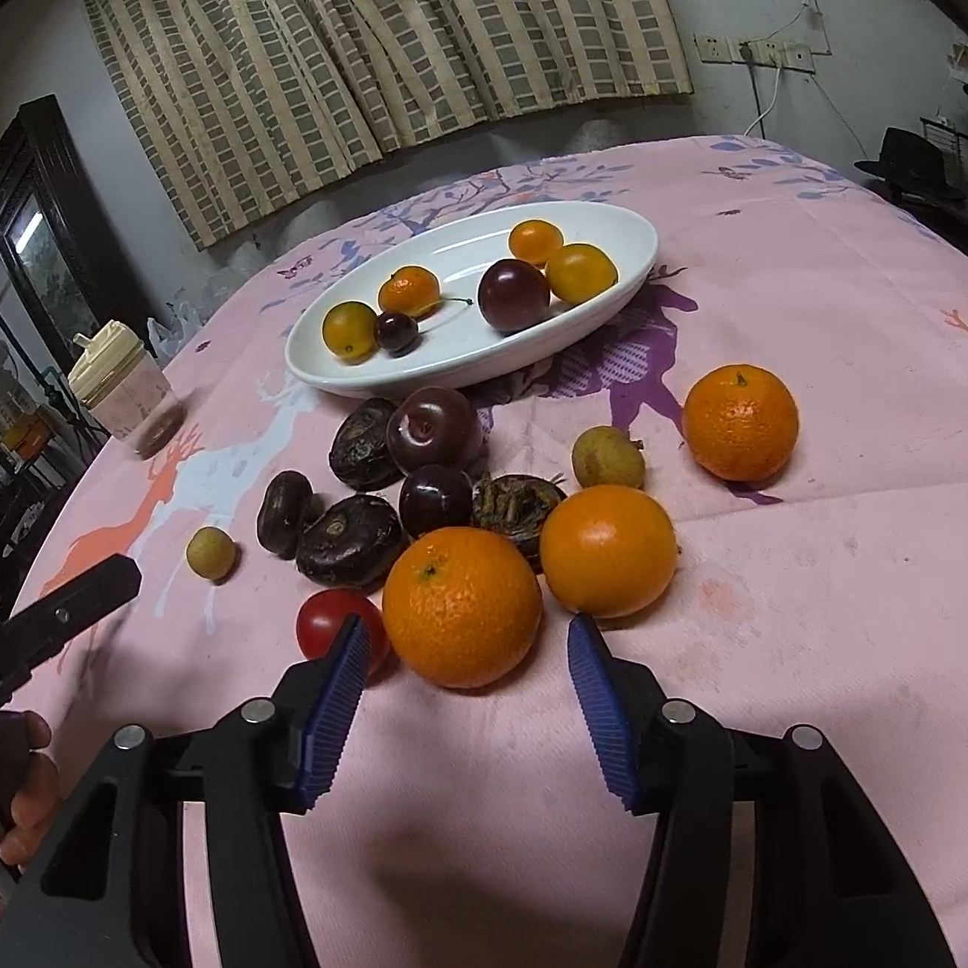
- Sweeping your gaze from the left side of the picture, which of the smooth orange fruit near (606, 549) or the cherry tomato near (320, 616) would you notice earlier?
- The cherry tomato.
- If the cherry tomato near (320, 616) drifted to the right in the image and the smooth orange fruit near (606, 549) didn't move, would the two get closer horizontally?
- Yes.
